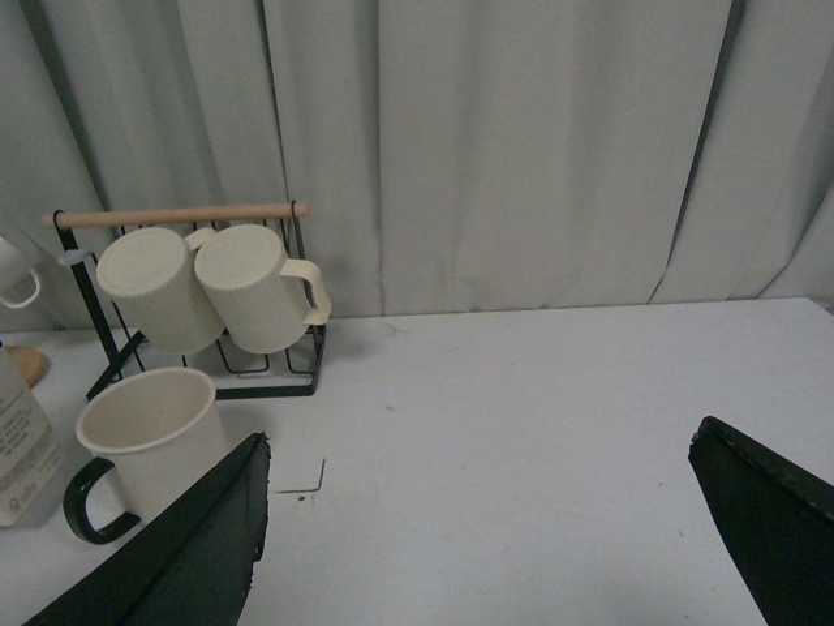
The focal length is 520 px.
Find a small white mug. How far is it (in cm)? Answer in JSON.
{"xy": [146, 268], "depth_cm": 42.5}
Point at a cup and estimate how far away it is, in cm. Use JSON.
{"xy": [146, 420], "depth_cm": 42.3}
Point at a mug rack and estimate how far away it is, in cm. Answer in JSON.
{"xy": [293, 381], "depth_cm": 54.2}
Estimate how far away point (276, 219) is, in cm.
49.9
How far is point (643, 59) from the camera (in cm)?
48.8
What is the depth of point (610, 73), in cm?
49.7
